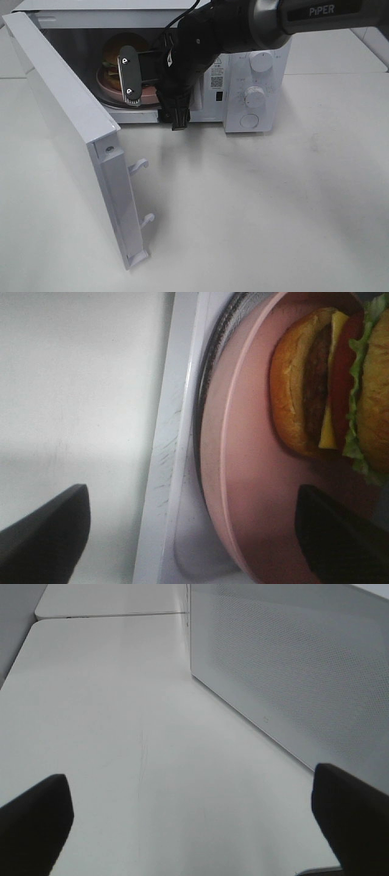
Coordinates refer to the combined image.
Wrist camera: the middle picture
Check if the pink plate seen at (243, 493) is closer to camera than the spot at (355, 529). No.
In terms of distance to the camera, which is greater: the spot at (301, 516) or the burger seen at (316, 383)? The burger seen at (316, 383).
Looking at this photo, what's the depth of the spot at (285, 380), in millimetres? 191 mm.
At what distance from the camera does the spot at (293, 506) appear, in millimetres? 232 mm.
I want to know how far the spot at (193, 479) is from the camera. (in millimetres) 184 mm.
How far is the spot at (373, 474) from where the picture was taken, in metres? 0.180 m.
